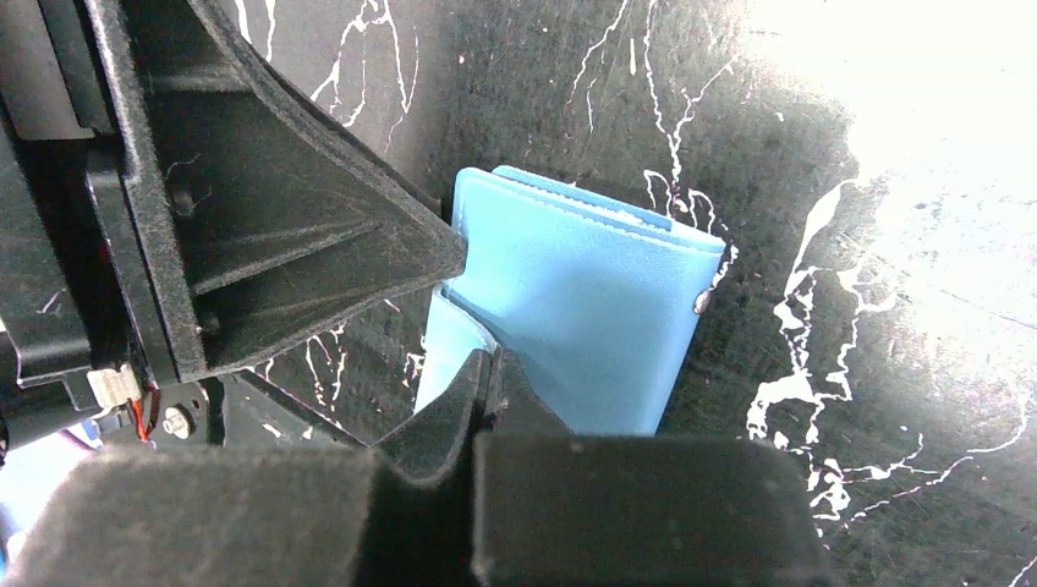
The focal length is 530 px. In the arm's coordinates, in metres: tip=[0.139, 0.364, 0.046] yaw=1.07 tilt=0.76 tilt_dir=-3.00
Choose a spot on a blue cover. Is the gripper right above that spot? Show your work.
Blue cover: at (581, 284)
Where the gripper would land: (513, 346)
Offset right in the picture ≈ 0.021 m
Offset up in the picture ≈ 0.023 m
Picture right, in the arm's axes = (cos(yaw), sin(yaw)) = (cos(1.07), sin(1.07)) = (0.480, 0.877)
Picture up, in the arm's axes = (-sin(yaw), cos(yaw)) = (-0.877, 0.480)
Move = offset right × picture right + offset up × picture up = 0.021 × (0.480, 0.877) + 0.023 × (-0.877, 0.480) = (-0.010, 0.029) m
Goal = tip + move = (0.139, 0.364) + (-0.010, 0.029) = (0.129, 0.393) m
Length of the move = √((-0.010)² + 0.029²) = 0.031 m
Lined up (within 0.02 m)? 0.031 ≥ 0.02, so no
